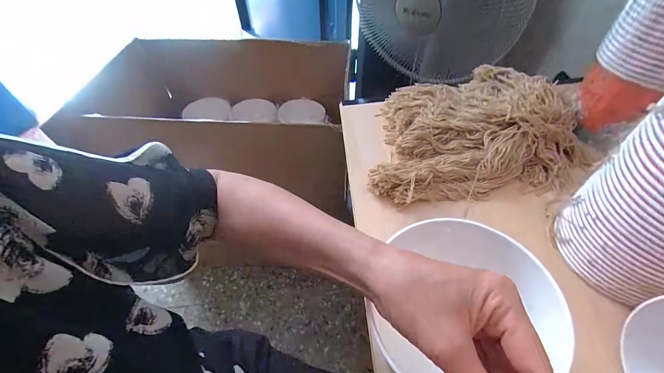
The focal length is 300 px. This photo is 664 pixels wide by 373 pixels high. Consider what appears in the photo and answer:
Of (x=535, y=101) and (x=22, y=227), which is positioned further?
(x=535, y=101)

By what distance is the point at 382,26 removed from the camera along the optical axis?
36.90 inches

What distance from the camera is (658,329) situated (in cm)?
36.3

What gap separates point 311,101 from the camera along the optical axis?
113.3 cm

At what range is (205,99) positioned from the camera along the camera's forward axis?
45.82 inches

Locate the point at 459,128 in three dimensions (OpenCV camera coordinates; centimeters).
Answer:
(22.1, -10.0, 51.8)

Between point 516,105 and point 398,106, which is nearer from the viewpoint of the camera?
point 516,105

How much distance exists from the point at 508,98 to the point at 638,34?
169 millimetres

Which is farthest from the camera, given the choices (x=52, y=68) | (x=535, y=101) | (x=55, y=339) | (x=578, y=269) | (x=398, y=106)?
(x=52, y=68)

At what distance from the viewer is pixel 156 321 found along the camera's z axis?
250 mm

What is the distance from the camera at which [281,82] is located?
1050mm

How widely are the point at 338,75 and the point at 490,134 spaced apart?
0.67 m

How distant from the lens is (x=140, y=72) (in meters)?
1.12

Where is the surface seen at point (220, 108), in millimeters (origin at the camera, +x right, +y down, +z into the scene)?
(-440, -309, 1183)

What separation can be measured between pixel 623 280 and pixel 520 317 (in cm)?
28.9

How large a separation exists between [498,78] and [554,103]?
136 millimetres

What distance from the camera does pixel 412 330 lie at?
19.2 centimetres

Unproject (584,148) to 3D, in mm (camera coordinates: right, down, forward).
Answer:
(449, -68, 533)

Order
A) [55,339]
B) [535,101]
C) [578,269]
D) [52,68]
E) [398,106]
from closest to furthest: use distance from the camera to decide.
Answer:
1. [55,339]
2. [578,269]
3. [535,101]
4. [398,106]
5. [52,68]

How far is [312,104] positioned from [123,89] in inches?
28.35

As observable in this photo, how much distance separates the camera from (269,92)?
1116 mm

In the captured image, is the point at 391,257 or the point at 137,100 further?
the point at 137,100

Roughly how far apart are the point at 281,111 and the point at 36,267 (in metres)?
1.05
